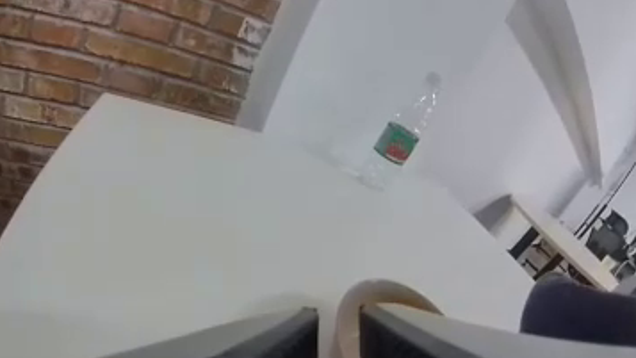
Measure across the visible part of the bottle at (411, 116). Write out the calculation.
Real size ≈ 22.1 cm
Edges: (372, 185), (436, 74)
Apparent size = √((436 - 372)² + (185 - 74)²) = 128 px
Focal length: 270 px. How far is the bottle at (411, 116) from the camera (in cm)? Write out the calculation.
Depth = focal length · real size / apparent size = 270 · 22.1 / 128 = 46.6 cm
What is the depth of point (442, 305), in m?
0.30
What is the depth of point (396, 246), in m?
0.37
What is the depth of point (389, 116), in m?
0.54
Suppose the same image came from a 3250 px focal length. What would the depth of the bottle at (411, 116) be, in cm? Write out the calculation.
Depth = focal length · real size / apparent size = 3250 · 22.1 / 128 = 561.1 cm
